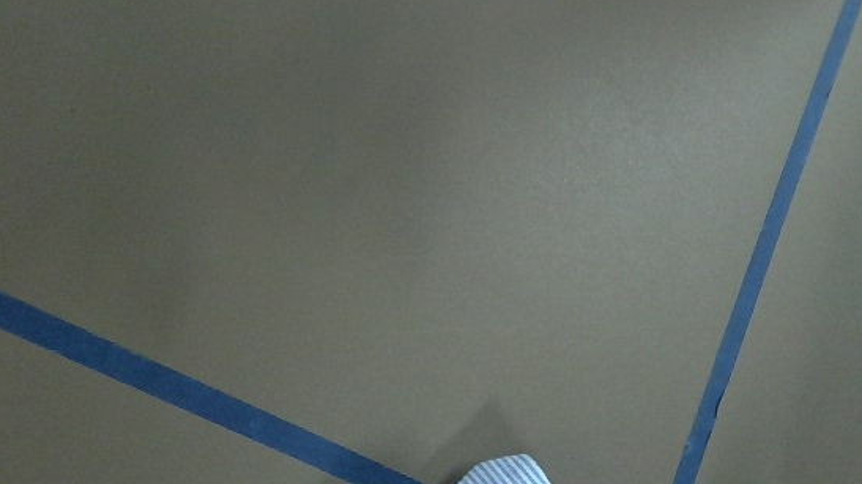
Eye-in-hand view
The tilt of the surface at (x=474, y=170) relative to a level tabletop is 0°.
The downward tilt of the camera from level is 72°.
